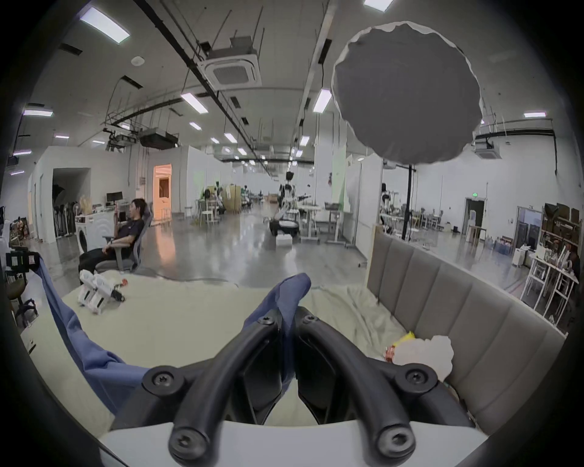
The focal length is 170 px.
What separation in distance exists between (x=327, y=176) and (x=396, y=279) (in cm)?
535.8

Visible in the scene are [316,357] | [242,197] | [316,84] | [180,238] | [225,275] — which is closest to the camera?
[316,357]

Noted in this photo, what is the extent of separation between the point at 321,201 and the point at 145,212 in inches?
194.95

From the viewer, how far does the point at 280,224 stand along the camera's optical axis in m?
3.937

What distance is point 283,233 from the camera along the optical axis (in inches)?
154.61

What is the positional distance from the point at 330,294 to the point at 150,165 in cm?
815.7

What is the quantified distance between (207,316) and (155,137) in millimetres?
7063

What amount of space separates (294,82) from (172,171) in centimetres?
549.6

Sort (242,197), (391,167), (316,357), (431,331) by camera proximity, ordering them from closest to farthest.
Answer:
(316,357) < (431,331) < (242,197) < (391,167)

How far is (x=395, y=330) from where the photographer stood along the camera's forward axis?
0.591m

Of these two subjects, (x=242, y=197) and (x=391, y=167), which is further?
(x=391, y=167)

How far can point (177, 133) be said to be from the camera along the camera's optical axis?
5361 millimetres

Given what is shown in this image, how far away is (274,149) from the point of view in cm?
707.3

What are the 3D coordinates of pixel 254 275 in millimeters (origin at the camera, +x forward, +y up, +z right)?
(2167, -544, -495)

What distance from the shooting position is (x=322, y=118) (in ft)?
17.144

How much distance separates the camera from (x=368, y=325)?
642mm

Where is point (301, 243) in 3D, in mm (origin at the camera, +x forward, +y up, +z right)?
(3681, -200, 192)

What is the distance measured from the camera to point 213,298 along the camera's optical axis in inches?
32.41

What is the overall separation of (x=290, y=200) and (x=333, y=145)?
312.0 centimetres

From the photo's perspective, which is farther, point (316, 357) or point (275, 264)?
point (275, 264)

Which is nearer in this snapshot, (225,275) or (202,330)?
(202,330)

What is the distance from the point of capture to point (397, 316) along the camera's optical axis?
2.155ft

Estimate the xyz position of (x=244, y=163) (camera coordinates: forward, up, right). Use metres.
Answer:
(6.710, 2.968, -2.000)
